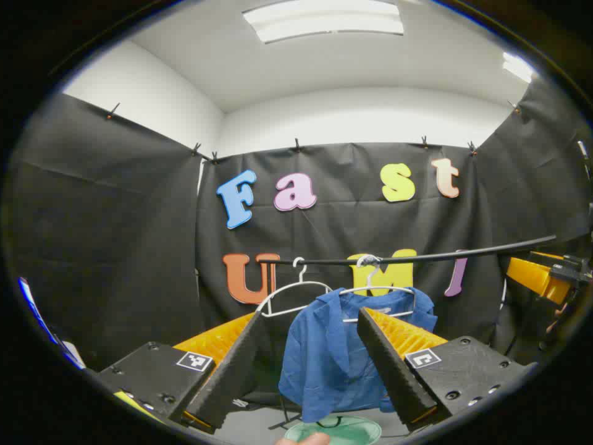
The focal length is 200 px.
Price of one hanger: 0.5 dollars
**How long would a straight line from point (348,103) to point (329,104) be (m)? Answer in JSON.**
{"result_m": 0.20}

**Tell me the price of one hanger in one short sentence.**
One hanger costs 0.5 dollars.

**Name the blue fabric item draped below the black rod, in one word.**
Shirt

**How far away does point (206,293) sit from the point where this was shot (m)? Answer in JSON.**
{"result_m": 0.88}

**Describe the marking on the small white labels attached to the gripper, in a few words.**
Black-and-white square marker pattern

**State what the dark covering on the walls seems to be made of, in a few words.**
Black fabric or sheeting

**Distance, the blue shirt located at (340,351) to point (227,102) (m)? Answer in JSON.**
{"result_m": 2.68}

